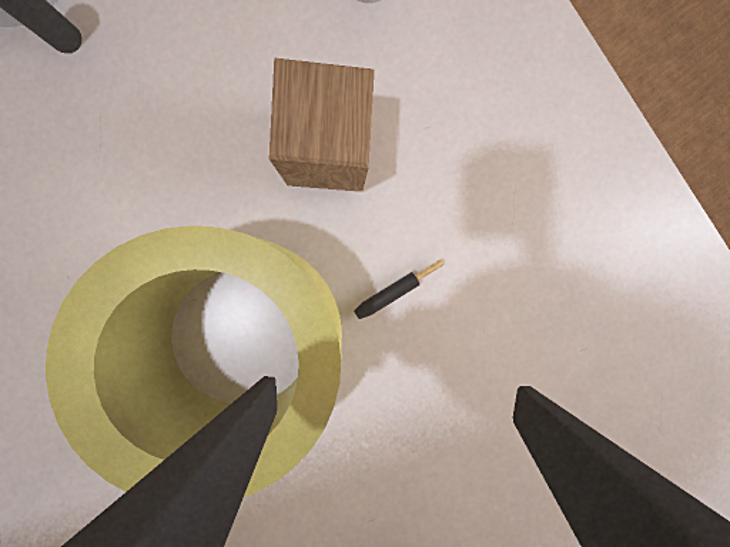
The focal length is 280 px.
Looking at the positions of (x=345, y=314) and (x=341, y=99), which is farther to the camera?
(x=345, y=314)

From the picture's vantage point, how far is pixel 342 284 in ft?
0.525

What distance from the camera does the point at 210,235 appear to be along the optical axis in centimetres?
10.8

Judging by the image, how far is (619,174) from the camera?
0.171 m

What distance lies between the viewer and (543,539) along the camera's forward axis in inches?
6.81

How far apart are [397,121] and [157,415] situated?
0.189m

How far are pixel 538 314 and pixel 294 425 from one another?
0.148 metres

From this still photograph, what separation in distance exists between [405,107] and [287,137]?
81 mm

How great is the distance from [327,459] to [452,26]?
10.18 inches

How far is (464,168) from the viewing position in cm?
16.3

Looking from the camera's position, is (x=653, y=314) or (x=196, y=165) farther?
(x=653, y=314)

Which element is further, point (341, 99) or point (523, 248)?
point (523, 248)

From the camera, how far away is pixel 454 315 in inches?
6.51

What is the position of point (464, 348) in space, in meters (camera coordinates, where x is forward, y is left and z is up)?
(0.166, -0.059, -0.044)

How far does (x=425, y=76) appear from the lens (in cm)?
16.0

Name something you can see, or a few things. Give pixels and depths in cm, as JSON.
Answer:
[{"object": "block", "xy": [321, 124], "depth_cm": 11.6}, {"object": "plug", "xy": [394, 291], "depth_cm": 15.3}, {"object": "cap", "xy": [44, 23], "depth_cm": 13.1}]

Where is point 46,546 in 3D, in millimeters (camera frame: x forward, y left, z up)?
(152, 172, -147)

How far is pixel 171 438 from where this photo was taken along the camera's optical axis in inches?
4.71
